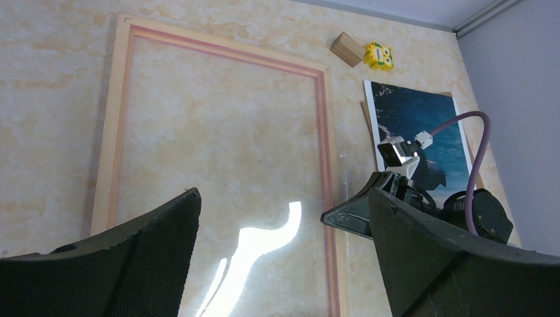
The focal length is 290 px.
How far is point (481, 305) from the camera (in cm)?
6.4
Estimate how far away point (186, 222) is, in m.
0.127
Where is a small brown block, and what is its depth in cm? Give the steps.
Location: (347, 49)
Endpoints: (335, 39), (362, 60)
Size in the image = √((362 - 335)² + (60 - 39)²) = 34 px
Real size ≈ 6.5 cm
Distance from the camera = focal length · real size / size in the image = 290 · 6.5 / 34 = 55.4 cm
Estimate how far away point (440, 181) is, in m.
0.605
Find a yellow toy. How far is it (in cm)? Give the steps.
Location: (378, 59)
Endpoints: (378, 69), (381, 45)
Size in the image = √((381 - 378)² + (69 - 45)²) = 24 px
Real size ≈ 5.1 cm
Distance from the camera = focal length · real size / size in the image = 290 · 5.1 / 24 = 61.6 cm
